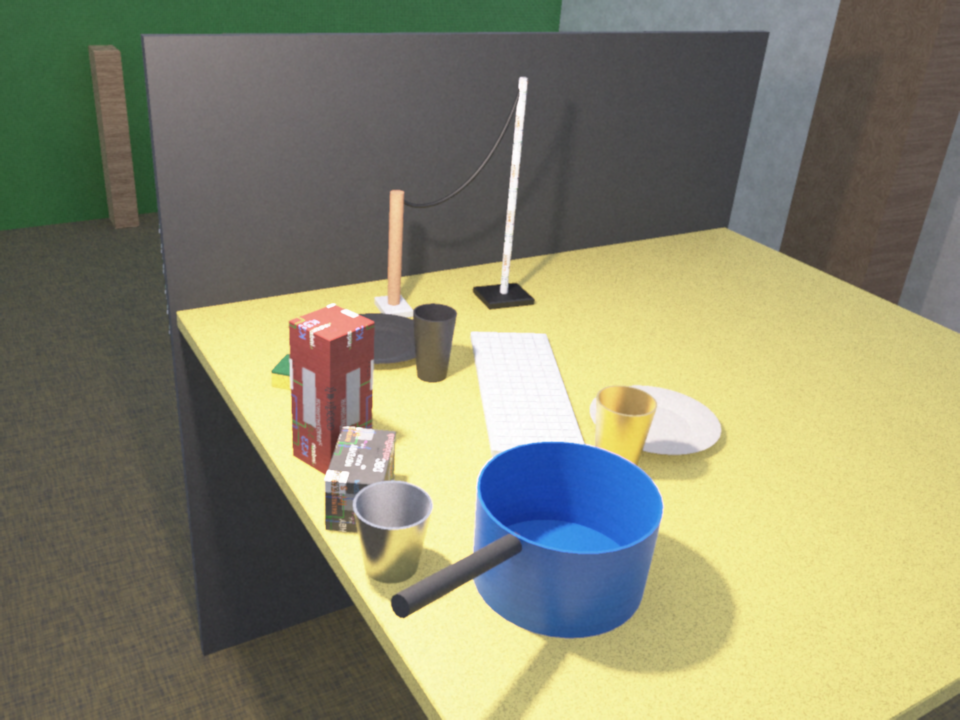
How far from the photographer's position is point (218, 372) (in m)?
1.355

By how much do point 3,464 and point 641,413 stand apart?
6.516ft

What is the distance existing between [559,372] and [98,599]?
4.166ft

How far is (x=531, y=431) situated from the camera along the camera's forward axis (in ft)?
4.068

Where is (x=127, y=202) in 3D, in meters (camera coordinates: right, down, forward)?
(-1.600, -0.715, 4.040)

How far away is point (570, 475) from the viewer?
1.058 meters

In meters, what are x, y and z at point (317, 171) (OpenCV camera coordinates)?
(-0.283, -0.328, 1.550)

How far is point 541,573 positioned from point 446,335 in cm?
52.7

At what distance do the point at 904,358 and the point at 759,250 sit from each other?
0.527 meters

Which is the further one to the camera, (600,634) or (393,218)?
(393,218)

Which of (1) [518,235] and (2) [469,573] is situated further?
(1) [518,235]

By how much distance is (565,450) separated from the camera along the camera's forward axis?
3.424ft

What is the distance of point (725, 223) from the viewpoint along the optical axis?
215.2cm

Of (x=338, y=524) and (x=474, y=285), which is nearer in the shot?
(x=338, y=524)

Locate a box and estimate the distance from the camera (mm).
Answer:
(329, 380), 1069 mm

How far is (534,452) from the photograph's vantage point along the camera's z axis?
103.9 cm

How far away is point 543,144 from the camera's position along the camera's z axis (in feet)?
5.816

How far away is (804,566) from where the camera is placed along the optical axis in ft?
3.451
